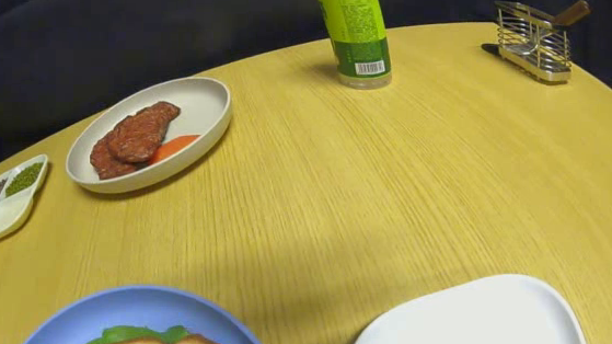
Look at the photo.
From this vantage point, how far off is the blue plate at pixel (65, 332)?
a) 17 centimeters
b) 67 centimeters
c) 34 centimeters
a

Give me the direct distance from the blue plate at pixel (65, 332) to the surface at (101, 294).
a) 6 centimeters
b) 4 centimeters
b

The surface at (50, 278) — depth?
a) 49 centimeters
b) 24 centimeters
b

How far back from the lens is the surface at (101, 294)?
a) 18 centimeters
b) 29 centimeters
a

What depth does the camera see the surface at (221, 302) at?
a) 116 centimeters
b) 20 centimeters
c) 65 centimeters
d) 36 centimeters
b

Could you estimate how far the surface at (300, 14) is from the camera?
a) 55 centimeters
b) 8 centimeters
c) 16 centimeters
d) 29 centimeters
a

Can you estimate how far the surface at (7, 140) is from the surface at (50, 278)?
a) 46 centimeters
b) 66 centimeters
a

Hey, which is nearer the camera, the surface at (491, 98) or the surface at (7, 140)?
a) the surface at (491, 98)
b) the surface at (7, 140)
a

